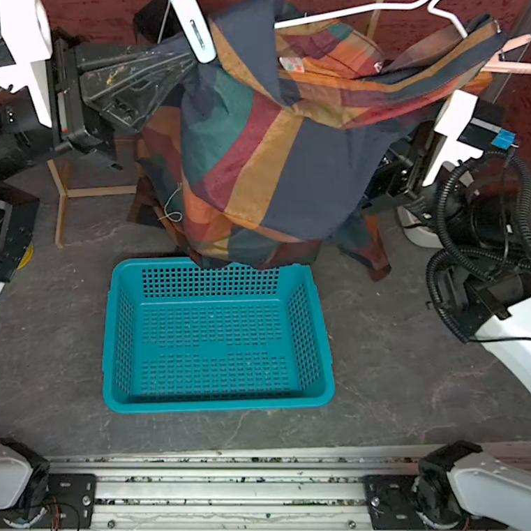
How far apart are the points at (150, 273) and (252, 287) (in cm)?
19.3
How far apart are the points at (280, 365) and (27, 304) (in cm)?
48.3
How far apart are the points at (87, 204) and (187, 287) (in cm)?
32.2
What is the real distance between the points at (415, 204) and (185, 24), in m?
0.320
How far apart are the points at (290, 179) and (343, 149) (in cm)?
5.2
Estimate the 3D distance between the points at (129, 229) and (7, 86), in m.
0.755
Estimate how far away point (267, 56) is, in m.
0.332
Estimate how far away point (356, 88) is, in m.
0.417
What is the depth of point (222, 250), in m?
0.559
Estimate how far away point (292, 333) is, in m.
0.906
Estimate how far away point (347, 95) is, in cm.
41.3
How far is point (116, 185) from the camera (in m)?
1.134
